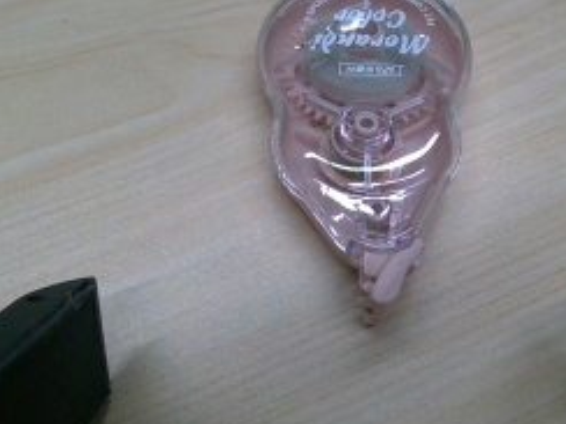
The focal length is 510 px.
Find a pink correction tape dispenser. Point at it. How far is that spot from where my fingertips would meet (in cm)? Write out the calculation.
Where the fingertips would meet: pixel (347, 307), depth ≈ 11.4 cm
Pink correction tape dispenser: pixel (363, 56), depth ≈ 11.8 cm
Forward = object depth − fingertip depth = 11.8 − 11.4 = 0.4 cm
Right of the fingertips ≈ 0.4 cm
Down from the fingertips ≈ -5.9 cm
Straight-line distance = √(forward² + right² + down²) = √(0.4² + 0.4² + (-5.9)²) = 5.9 cm
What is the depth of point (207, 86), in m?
0.133
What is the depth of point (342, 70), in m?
0.117
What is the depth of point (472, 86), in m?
0.132
